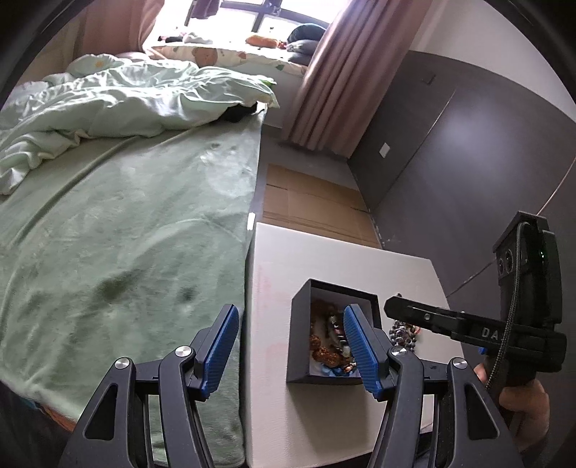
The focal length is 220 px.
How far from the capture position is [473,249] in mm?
628

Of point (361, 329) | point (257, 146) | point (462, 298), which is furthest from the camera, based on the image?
point (462, 298)

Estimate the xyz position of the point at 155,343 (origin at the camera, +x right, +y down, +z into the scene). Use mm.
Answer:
(-150, 104, 200)

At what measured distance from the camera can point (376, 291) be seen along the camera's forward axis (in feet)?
1.192

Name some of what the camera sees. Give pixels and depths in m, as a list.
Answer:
- open square black cardboard box (300, 346): 0.220 m
- pale green fleece bed blanket (126, 223): 0.270 m

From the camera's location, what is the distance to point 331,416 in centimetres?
20.9

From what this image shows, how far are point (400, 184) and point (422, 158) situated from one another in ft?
0.702

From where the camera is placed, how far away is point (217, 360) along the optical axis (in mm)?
79

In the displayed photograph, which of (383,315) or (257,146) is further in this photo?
(257,146)

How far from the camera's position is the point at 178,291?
0.811 ft

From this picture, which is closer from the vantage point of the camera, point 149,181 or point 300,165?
point 149,181

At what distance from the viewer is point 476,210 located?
24.60 inches

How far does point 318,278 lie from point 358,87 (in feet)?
5.001

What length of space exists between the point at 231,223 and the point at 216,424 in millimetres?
291

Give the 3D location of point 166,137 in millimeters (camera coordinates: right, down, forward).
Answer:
(-310, -285, 442)

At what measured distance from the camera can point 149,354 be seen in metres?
0.189

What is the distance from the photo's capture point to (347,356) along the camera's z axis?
0.792ft

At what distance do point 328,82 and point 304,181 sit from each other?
0.733 m
